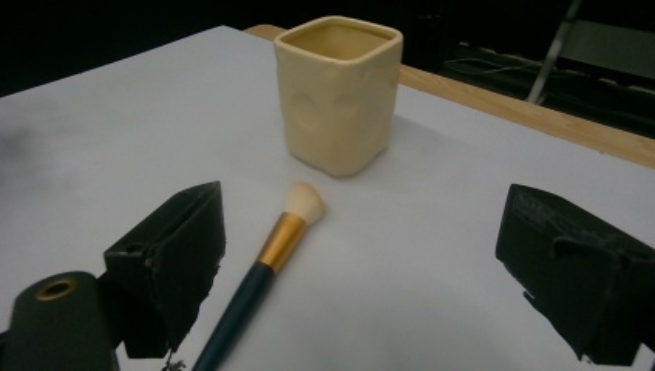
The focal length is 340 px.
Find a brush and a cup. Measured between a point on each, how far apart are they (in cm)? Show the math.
Brush: at (266, 262), depth ≈ 22.3 cm
Cup: at (340, 93), depth ≈ 23.9 cm
Gap across the image ≈ 12.7 cm
Depth gap = 23.9 - 22.3 = 1.6 cm
Distance = √(gap across the image² + depth gap²) = √(12.7² + 1.6²) = 12.8 cm
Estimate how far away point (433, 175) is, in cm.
30.7
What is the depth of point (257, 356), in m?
0.195
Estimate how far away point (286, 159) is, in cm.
32.6
